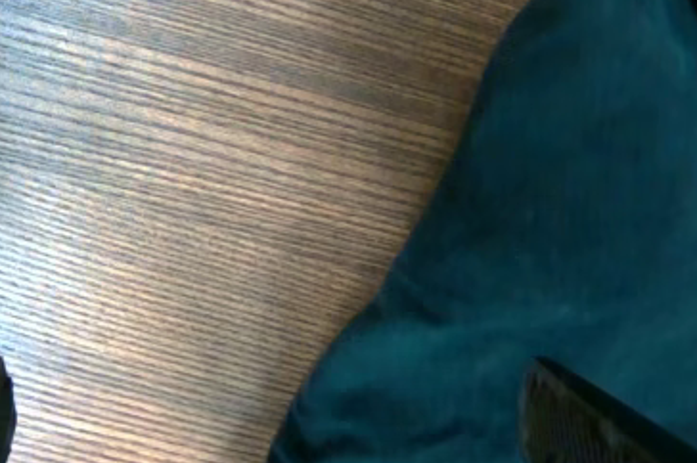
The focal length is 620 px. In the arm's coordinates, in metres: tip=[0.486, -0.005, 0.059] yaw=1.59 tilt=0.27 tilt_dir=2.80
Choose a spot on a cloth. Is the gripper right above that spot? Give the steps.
Cloth: at (642, 243)
Spot straight below the gripper: (240, 245)
Offset right in the image ≈ 0.107 m
Offset up in the image ≈ 0.000 m
Image right, in the arm's axes = (cos(yaw), sin(yaw)) = (cos(1.59), sin(1.59)) = (-0.019, 1.000)
Image up, in the arm's axes = (-sin(yaw), cos(yaw)) = (-1.000, -0.019)
Move = offset right · image right + offset up · image up = 0.107 · (-0.019, 1.000) + 0.000 · (-1.000, -0.019) = (-0.002, 0.107) m
Target = tip + move = (0.486, -0.005) + (-0.002, 0.107) = (0.484, 0.102) m
Distance to move = √((-0.002)² + 0.107²) = 0.107 m
Lined up (within 0.02 m)? 0.107 ≥ 0.02, so no
